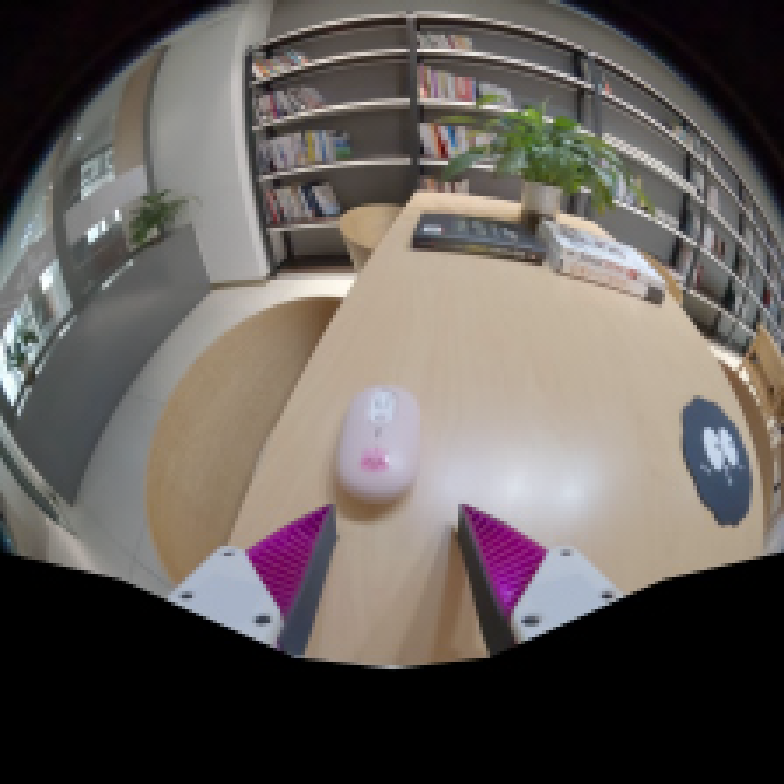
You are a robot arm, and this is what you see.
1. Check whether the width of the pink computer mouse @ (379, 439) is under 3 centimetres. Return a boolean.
False
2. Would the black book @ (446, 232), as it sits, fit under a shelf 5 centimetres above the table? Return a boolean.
True
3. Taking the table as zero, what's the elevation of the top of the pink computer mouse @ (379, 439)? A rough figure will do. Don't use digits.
Four centimetres
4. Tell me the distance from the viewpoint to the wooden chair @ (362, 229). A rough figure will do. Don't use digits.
Eighty-two centimetres
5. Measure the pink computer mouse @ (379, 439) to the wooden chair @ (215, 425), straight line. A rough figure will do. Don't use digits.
Twenty-eight centimetres
